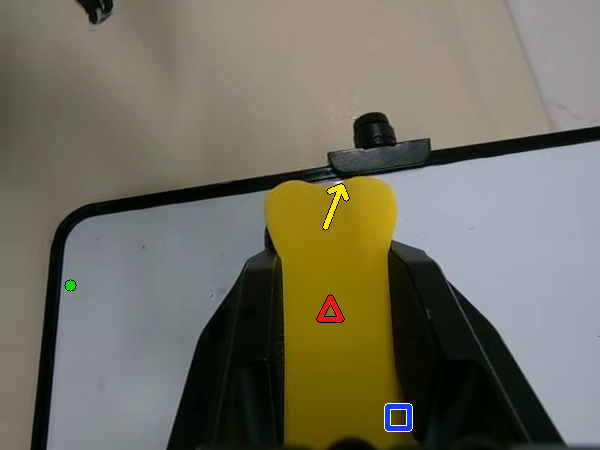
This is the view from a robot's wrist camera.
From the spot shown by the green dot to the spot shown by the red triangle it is 81 millimetres.
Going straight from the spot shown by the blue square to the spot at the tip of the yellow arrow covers 55 millimetres.
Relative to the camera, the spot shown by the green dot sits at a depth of 112 millimetres.
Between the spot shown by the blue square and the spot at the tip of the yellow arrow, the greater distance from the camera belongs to the spot at the tip of the yellow arrow.
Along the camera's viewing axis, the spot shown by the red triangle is 86 millimetres out.
